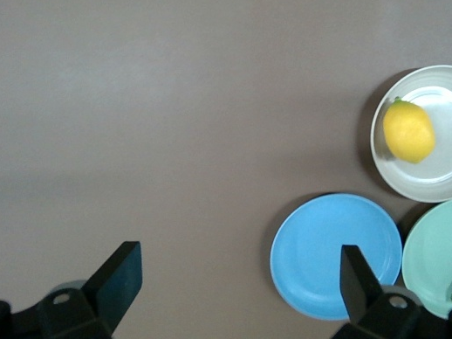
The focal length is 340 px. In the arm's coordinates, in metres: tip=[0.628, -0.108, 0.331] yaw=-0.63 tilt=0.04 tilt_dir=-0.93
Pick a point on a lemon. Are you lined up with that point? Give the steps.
Lemon: at (408, 125)
Going straight down, the gripper lands at: (246, 152)
Error right in the picture: about 0.212 m
Error up in the picture: about 0.040 m
Picture right, in the arm's axes = (cos(yaw), sin(yaw)) = (cos(-0.63), sin(-0.63)) = (0.808, -0.589)
Picture up, in the arm's axes = (-sin(yaw), cos(yaw)) = (0.589, 0.808)
Move = error right * picture right + error up * picture up = 0.212 * (0.808, -0.589) + 0.040 * (0.589, 0.808) = (0.195, -0.093) m
Goal = tip + move = (0.628, -0.108) + (0.195, -0.093) = (0.823, -0.201) m
Distance to move = sqrt(0.195^2 + (-0.093)^2) = 0.216 m
Lined up (within 0.02 m)? 0.216 >= 0.02, so no
